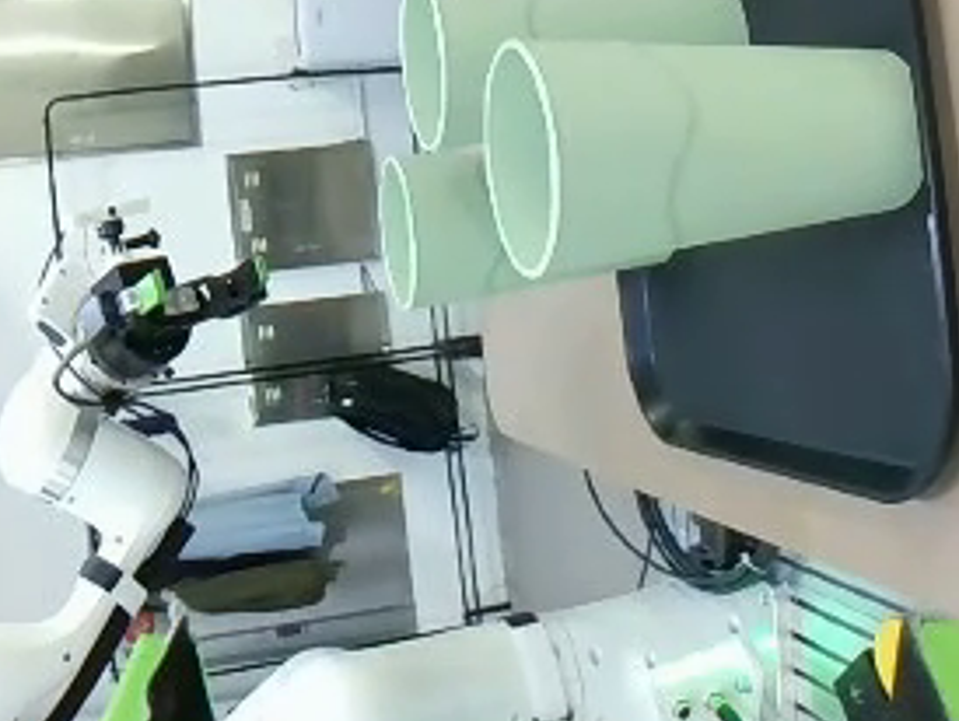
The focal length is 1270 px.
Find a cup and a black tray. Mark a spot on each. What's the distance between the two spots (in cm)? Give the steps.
Cup: at (631, 148), depth ~ 42.8 cm
Black tray: at (792, 355), depth ~ 60.9 cm
Difference across the image ~ 12.2 cm
Depth difference = 60.9 - 42.8 = 18.1 cm
Straight-line distance = sqrt(difference across the image**2 + depth difference**2) = sqrt(12.2**2 + 18.1**2) = 21.8 cm
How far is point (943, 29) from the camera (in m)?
0.46
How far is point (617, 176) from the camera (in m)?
0.43
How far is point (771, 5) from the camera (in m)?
0.58
